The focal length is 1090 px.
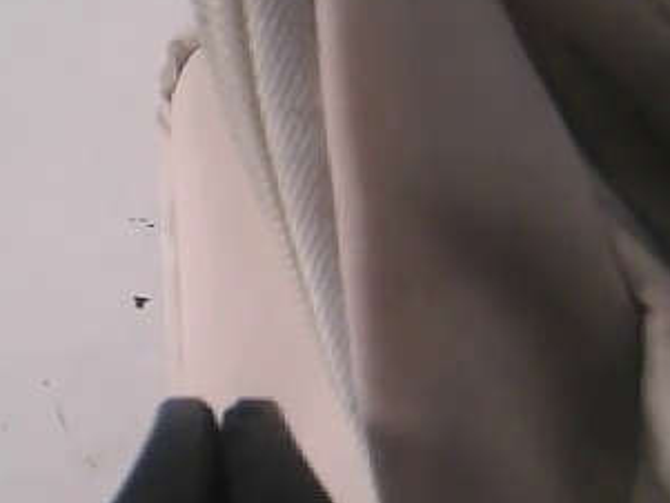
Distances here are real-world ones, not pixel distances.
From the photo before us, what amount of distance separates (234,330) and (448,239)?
181 mm

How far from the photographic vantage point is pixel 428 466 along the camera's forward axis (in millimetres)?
119

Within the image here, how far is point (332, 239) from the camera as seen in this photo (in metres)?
0.112

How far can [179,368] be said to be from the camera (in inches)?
11.10

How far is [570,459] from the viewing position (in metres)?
0.124

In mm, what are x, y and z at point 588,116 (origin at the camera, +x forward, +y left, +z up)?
(140, -31, 17)

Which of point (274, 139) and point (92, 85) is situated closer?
point (274, 139)

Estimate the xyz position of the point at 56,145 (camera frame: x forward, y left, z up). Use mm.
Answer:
(350, 91, 34)

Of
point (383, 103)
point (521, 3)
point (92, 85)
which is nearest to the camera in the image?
point (383, 103)

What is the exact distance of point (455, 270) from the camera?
0.113 meters

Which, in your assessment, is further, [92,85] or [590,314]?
[92,85]

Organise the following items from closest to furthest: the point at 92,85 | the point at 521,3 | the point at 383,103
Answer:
the point at 383,103
the point at 521,3
the point at 92,85

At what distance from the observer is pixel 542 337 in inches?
4.65

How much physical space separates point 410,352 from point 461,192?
1.7cm

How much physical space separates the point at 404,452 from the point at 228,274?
186 mm

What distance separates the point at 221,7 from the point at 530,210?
0.037 meters

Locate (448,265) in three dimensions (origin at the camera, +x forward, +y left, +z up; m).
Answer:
(0.113, -0.011, -0.001)

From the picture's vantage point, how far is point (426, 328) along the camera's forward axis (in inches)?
4.51

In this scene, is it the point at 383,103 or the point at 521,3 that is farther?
the point at 521,3

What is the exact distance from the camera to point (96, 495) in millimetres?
262

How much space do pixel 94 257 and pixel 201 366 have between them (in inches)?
2.16

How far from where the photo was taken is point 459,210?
0.365ft
